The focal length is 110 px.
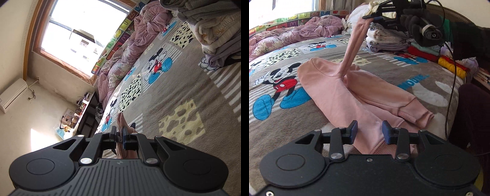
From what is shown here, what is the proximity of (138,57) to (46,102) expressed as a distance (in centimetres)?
200.1

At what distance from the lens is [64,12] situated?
1.258 m

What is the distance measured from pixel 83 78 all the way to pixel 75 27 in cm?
93.1

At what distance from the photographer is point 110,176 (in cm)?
4.6

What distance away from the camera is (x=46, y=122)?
1766 mm

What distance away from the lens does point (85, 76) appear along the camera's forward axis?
191.6 centimetres

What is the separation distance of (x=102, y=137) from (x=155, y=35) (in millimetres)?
1216

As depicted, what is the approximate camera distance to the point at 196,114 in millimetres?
236

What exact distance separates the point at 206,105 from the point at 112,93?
1.272m

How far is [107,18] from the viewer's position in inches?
52.03

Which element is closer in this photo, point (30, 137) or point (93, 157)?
point (93, 157)

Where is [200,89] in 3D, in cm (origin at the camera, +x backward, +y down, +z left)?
(-25.5, -3.5, -23.0)

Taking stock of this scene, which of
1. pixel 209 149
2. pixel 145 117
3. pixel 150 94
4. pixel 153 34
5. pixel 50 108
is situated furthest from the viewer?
pixel 50 108

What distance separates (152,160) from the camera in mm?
58

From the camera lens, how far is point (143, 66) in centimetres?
85.0

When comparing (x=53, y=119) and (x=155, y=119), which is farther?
(x=53, y=119)

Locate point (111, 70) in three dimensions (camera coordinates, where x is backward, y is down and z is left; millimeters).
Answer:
(-1448, -416, 105)

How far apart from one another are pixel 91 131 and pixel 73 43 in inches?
67.22

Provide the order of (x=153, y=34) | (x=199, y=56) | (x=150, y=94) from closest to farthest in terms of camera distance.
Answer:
(x=199, y=56) < (x=150, y=94) < (x=153, y=34)

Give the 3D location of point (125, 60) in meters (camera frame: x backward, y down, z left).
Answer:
(-1.282, -0.497, -0.073)

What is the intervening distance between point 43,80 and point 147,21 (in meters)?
2.320

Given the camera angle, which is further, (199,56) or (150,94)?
(150,94)

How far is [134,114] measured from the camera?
56.2 centimetres
